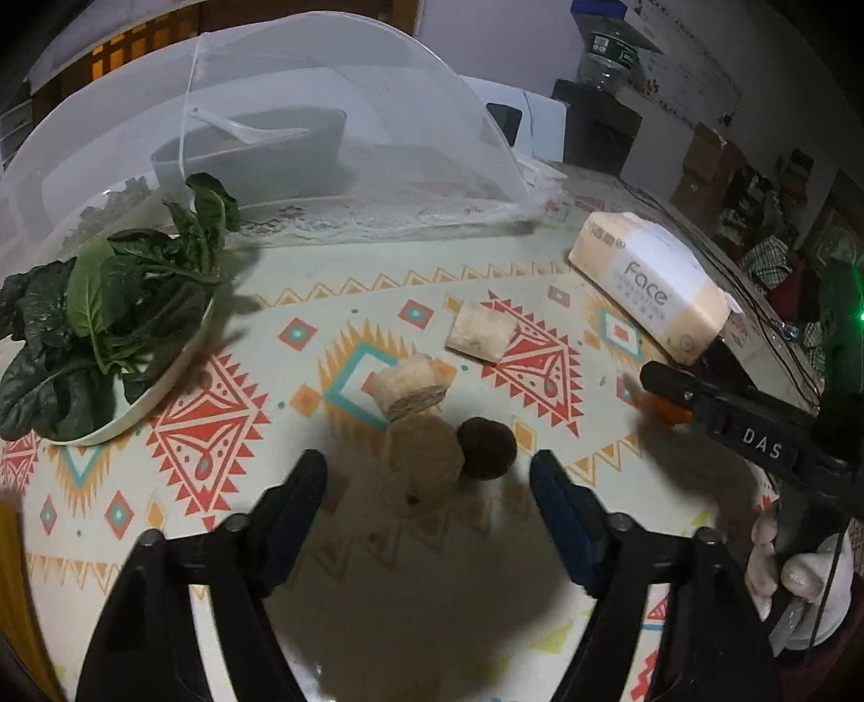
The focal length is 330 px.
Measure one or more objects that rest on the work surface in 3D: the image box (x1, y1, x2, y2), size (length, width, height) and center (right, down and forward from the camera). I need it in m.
beige round food piece: [382, 414, 464, 516]; [0.036, 0.029, 0.024]; [-0.005, 0.047, 0.126] m
dark brown ball: [457, 417, 517, 480]; [0.026, 0.020, 0.024]; [0.021, 0.044, 0.135] m
beige round food piece: [370, 354, 448, 421]; [0.028, 0.020, 0.029]; [-0.011, 0.020, 0.144] m

